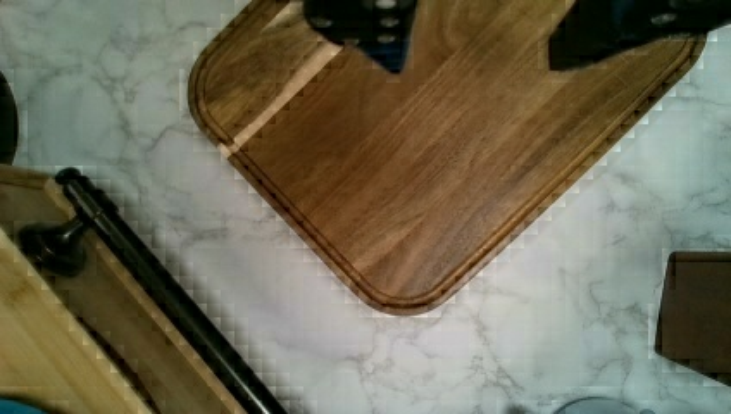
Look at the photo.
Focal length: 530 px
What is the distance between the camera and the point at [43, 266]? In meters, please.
Approx. 0.379 m
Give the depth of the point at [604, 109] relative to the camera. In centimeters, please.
Approx. 45.2 cm
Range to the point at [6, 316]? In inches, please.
Approx. 13.9 in
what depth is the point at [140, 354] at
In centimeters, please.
Approx. 39.8 cm
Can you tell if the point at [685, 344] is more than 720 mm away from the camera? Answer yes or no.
No
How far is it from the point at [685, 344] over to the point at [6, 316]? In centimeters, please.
Approx. 48.7 cm
